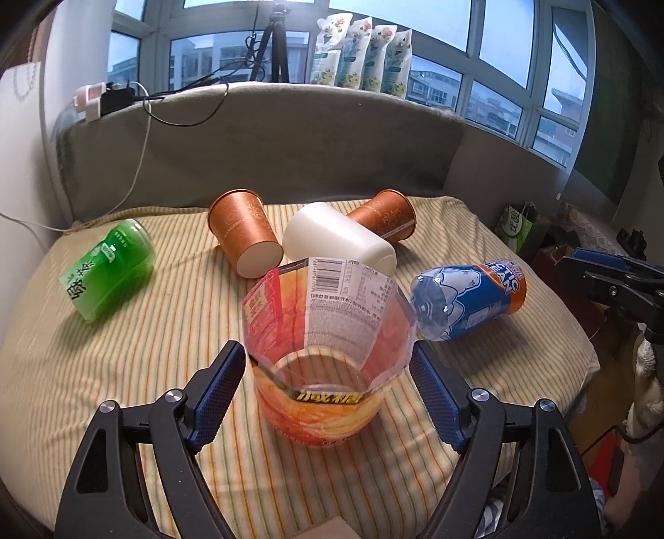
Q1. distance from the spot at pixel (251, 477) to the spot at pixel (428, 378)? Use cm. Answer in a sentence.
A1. As the crow flies, the spot at pixel (251, 477) to the spot at pixel (428, 378) is 13.0 centimetres.

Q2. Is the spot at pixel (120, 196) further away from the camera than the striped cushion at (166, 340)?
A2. Yep

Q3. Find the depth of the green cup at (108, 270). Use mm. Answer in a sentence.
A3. Along the camera's viewing axis, the green cup at (108, 270) is 185 millimetres out.

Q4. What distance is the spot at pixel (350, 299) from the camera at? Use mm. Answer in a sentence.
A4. Measured from the camera, the spot at pixel (350, 299) is 145 millimetres away.

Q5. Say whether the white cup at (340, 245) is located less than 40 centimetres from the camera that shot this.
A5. Yep

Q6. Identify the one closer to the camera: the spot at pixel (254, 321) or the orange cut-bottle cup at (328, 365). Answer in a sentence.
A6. When the spot at pixel (254, 321) and the orange cut-bottle cup at (328, 365) are compared by distance to the camera, the closer is the spot at pixel (254, 321).

